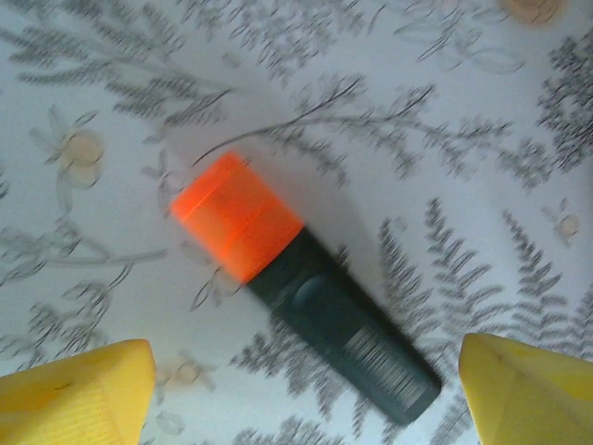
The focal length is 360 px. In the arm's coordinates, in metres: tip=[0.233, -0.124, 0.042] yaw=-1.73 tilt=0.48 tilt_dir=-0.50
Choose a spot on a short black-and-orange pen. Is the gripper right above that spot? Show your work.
Short black-and-orange pen: pixel (306, 287)
Where the gripper would land: (296, 334)
Error right in the image ≈ 0.003 m
Error up in the image ≈ 0.015 m
Image right, in the arm's axes = (cos(yaw), sin(yaw)) = (cos(-1.73), sin(-1.73)) = (-0.159, -0.987)
Image up, in the arm's axes = (-sin(yaw), cos(yaw)) = (0.987, -0.159)
Move = error right * image right + error up * image up = 0.003 * (-0.159, -0.987) + 0.015 * (0.987, -0.159) = (0.014, -0.005) m
Goal = tip + move = (0.233, -0.124) + (0.014, -0.005) = (0.247, -0.129) m
Distance to move = sqrt(0.014^2 + (-0.005)^2) = 0.015 m
Lined up (within 0.02 m)? 0.015 < 0.02, so yes
